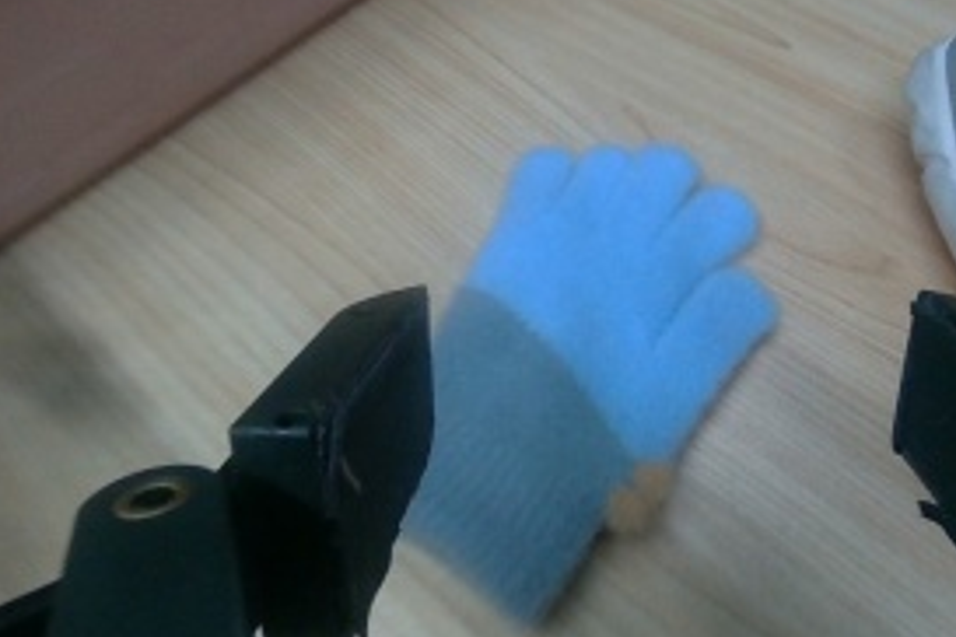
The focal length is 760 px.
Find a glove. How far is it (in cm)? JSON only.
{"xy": [611, 316], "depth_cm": 19.5}
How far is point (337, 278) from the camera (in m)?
0.22
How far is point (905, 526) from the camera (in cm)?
17.4
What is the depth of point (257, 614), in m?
0.07
